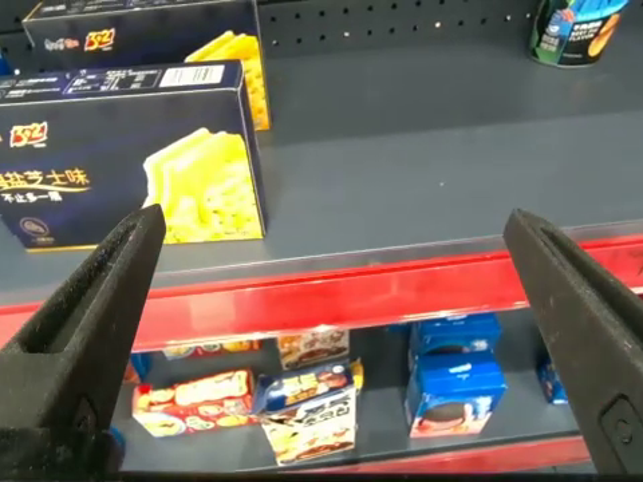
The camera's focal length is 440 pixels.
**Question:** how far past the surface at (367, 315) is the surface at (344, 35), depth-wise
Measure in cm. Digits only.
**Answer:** 15.6

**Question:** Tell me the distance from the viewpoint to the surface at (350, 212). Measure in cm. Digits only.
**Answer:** 27.5

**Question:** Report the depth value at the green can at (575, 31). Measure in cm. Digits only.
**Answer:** 36.8

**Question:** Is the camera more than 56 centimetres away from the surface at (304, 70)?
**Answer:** no

